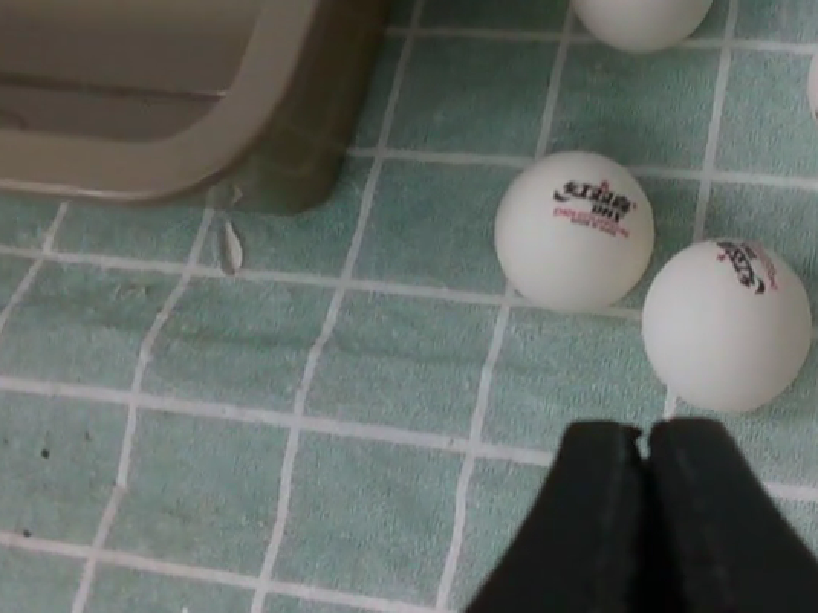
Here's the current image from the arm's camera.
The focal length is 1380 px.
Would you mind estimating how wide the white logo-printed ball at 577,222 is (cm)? Roughly 4.0cm
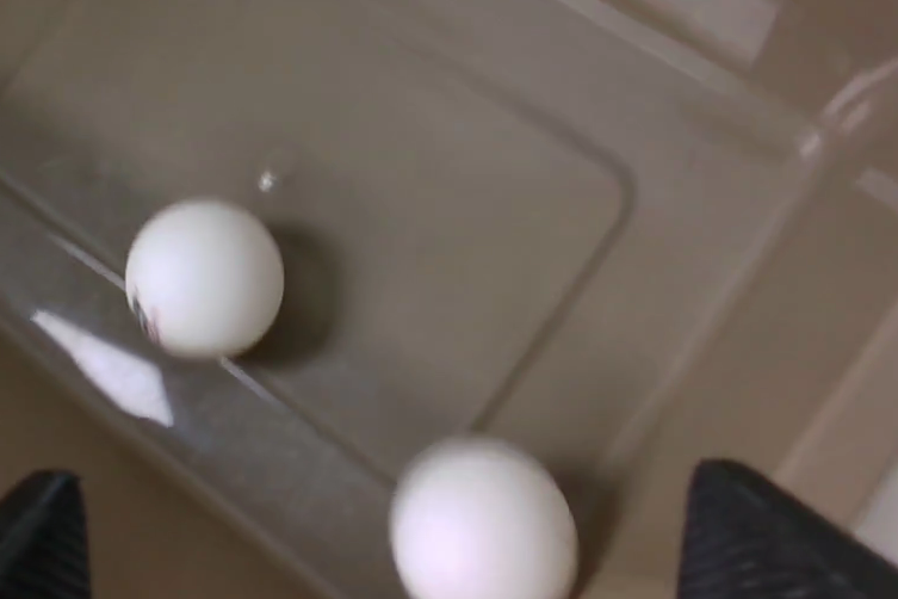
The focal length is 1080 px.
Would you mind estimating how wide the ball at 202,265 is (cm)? Roughly 4.0cm
